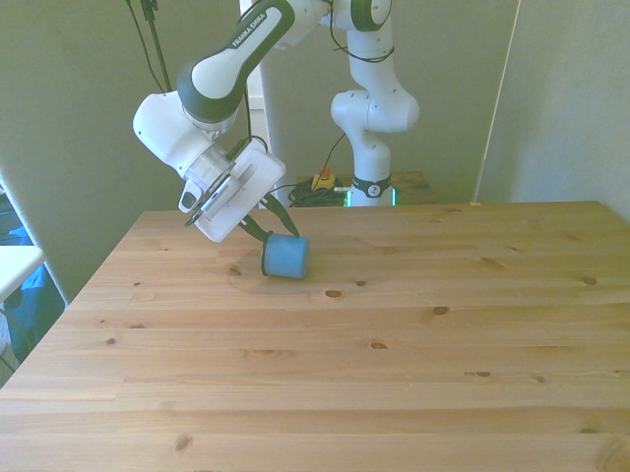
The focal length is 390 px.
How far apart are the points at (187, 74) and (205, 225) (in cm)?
26.6
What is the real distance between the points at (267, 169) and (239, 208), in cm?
9.1
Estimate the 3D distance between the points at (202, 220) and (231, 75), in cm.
26.5
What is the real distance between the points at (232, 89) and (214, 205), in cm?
21.2
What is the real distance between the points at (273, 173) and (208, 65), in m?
0.195
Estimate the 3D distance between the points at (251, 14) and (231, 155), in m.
0.227
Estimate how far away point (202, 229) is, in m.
0.725
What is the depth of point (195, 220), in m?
0.717
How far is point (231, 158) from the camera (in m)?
0.688
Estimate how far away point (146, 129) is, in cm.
63.9
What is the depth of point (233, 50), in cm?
60.3
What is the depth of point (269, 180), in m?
0.682
